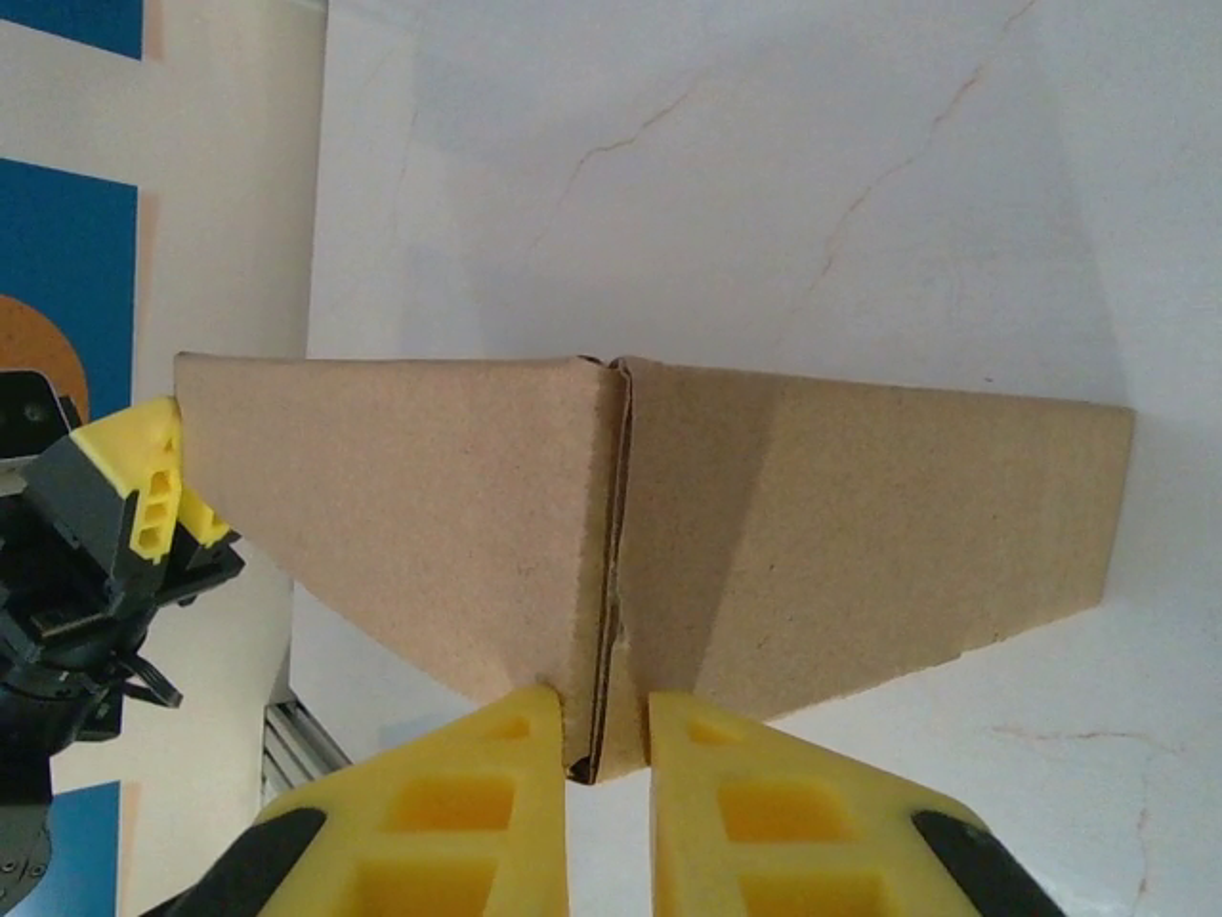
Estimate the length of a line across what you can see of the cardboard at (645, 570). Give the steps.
True size ≈ 19.7 cm
Edges: (285, 567), (1104, 574)
Apparent size = sqrt((1104 - 285)^2 + (574 - 567)^2) = 819 px
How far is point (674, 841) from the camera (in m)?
0.060
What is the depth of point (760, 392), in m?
0.100
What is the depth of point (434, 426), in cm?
11.8
